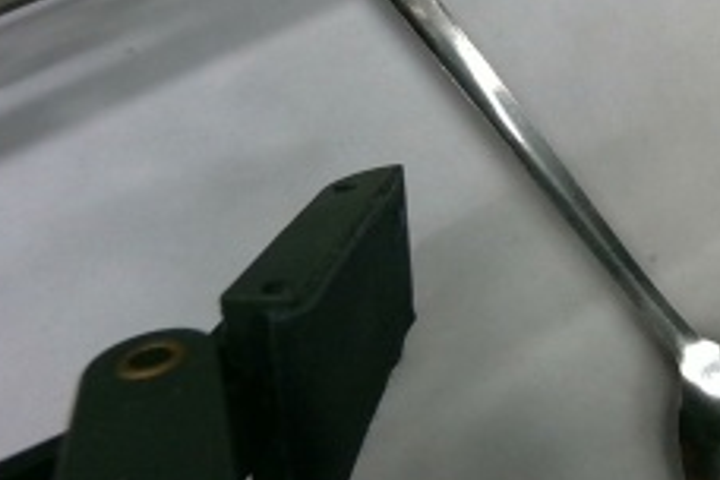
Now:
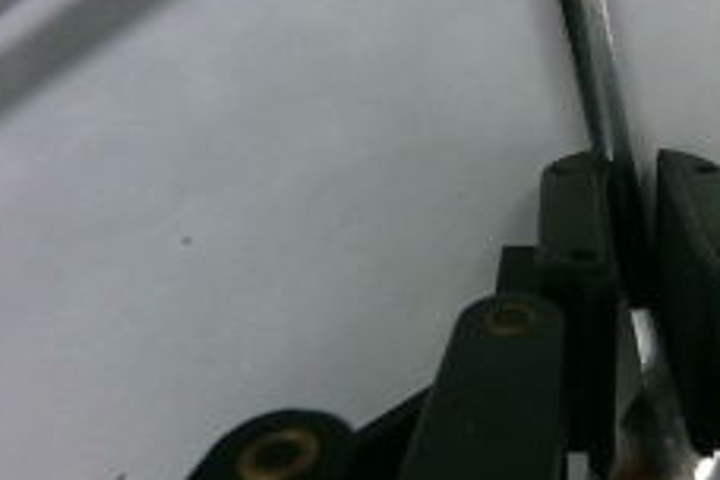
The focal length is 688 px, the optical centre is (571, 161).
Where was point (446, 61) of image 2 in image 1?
[246, 227]
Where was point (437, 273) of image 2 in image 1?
hidden
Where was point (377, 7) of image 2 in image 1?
[190, 178]
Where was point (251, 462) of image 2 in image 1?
on the gripper
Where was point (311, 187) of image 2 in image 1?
[95, 337]
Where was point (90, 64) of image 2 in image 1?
out of view
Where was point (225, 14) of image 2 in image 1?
[49, 176]
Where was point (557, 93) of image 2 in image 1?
hidden
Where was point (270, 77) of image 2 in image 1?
[77, 233]
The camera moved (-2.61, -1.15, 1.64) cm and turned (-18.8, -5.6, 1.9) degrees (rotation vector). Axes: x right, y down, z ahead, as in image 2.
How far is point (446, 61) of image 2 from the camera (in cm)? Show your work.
In image 1: (246, 227)
Lens distortion: small
Without the rotation = (246, 227) rotated by (18.8, 5.6, -1.9) degrees = (318, 10)
Shift in x = 318 − 446 = -128 px
Pixels from centre = 318 − 571 = -253 px
Depth = (focal length × move right − pixels from centre × move ahead) / shift = (688 × (-2.61) − (-253) × 1.64) / (-128) = (-1795.68 − (-414.92)) / (-128) = -1380.76 / (-128) = 10.8 cm
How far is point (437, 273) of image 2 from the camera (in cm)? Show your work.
In image 1: hidden, so can't triangulate
Estimated depth ≈ 10.9 cm
